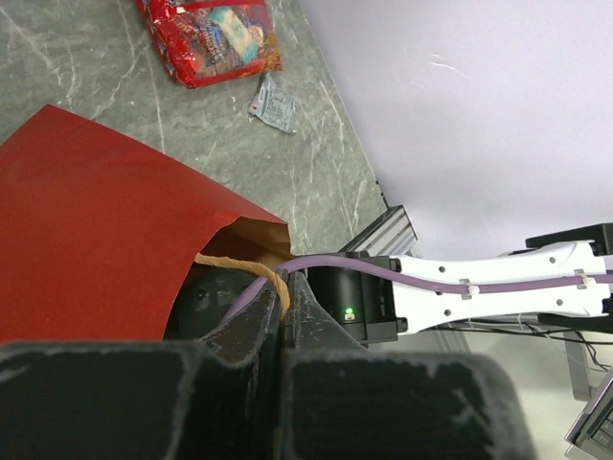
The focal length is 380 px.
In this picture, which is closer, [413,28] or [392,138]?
[413,28]

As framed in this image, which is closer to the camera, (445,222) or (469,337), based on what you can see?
(445,222)

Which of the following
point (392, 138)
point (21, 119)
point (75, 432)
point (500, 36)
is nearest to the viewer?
point (75, 432)

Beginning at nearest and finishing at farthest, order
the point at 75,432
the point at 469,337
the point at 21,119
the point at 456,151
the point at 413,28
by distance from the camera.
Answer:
the point at 75,432, the point at 21,119, the point at 413,28, the point at 456,151, the point at 469,337

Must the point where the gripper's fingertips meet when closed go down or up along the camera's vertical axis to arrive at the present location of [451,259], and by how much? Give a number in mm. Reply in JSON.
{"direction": "down", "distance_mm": 43}

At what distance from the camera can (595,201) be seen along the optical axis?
2.108ft

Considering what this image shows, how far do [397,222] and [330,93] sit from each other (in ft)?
1.055

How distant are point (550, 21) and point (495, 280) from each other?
0.508m

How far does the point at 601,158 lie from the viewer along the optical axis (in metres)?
0.609

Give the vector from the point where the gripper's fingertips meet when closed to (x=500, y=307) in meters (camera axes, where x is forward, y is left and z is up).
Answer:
(0.144, -0.152, -0.040)

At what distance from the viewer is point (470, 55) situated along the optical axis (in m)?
0.656

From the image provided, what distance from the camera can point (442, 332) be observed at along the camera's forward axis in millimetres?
934

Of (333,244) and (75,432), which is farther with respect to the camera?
(333,244)

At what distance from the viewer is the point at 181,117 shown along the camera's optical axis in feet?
1.750

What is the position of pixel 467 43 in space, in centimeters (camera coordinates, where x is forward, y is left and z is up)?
(65.2, -28.5, 33.2)

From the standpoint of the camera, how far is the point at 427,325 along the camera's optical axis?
28.7 centimetres

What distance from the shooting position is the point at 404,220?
0.884 metres

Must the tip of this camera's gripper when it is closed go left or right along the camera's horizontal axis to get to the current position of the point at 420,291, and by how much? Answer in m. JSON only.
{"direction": "right", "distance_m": 0.088}

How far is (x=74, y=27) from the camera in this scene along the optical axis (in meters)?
0.454

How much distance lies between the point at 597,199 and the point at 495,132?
8.06 inches

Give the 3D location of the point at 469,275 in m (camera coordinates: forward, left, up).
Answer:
(0.296, -0.130, -0.034)

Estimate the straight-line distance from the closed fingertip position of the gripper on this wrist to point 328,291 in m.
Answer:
0.143

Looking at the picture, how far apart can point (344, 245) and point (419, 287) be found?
1.443ft

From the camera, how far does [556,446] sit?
1.091 metres

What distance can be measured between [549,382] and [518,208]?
0.592 meters

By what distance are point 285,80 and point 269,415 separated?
70.1 cm

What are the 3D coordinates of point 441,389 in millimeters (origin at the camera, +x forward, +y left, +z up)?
(32, -12, -13)
